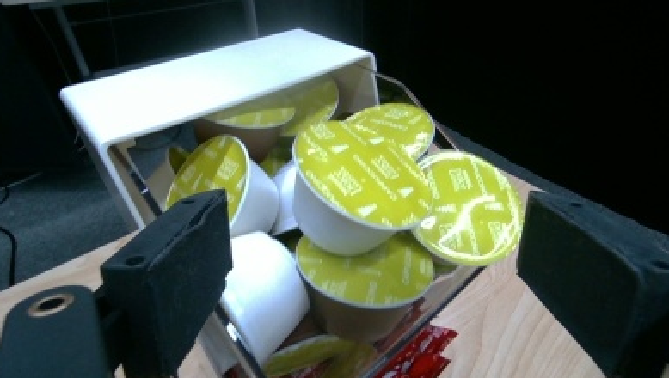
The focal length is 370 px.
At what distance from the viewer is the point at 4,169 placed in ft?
4.659

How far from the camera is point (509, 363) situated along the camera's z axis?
319 mm

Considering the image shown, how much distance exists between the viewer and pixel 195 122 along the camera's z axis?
0.172 m

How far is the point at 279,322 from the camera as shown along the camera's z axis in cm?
12.6

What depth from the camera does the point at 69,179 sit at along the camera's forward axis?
1.570 metres

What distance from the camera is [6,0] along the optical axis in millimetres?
993

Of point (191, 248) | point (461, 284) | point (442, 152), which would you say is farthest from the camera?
point (442, 152)

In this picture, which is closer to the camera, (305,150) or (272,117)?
(305,150)

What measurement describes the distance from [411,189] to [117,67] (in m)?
1.748

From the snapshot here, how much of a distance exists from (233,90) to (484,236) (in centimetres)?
12.3

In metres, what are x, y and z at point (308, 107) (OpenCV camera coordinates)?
(-0.014, -0.046, 0.210)

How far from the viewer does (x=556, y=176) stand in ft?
3.763

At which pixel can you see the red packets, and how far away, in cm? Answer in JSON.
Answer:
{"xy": [413, 365], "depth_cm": 22.9}

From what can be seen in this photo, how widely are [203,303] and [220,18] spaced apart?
191.4 centimetres

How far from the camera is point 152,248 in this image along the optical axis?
0.068 metres

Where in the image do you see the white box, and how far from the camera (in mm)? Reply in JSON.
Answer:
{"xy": [207, 73], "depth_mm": 178}

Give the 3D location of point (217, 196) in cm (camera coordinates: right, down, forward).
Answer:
(-2.8, 0.2, 9.0)

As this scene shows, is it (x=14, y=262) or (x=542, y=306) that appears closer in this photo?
(x=542, y=306)

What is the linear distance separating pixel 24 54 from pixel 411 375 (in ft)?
4.827
